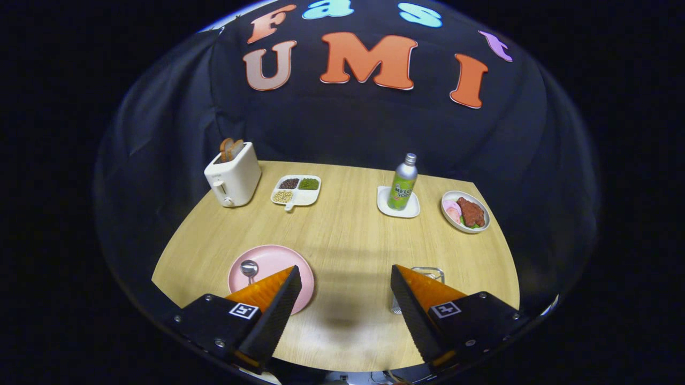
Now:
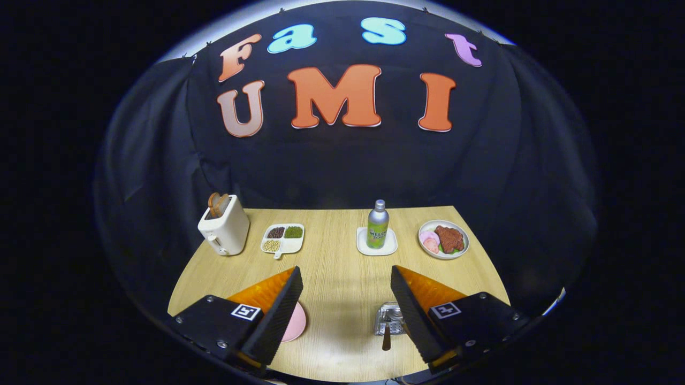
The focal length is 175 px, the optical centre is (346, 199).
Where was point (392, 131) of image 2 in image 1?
[422, 99]
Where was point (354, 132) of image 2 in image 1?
[383, 94]
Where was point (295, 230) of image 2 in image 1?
[310, 182]
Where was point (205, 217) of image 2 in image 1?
[214, 162]
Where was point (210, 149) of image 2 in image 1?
[227, 104]
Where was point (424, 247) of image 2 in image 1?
[447, 215]
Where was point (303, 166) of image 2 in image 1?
[327, 122]
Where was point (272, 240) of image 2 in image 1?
[284, 191]
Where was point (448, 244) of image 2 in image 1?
[470, 216]
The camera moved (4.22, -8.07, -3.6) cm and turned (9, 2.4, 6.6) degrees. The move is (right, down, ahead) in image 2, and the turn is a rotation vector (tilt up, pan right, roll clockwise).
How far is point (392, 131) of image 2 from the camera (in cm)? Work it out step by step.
Same point in image 1: (422, 99)
Lens distortion: too large to triangulate
Depth ≈ 61.2 cm
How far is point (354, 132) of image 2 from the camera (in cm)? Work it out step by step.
Same point in image 1: (383, 94)
Lens distortion: too large to triangulate
Depth ≈ 62.8 cm
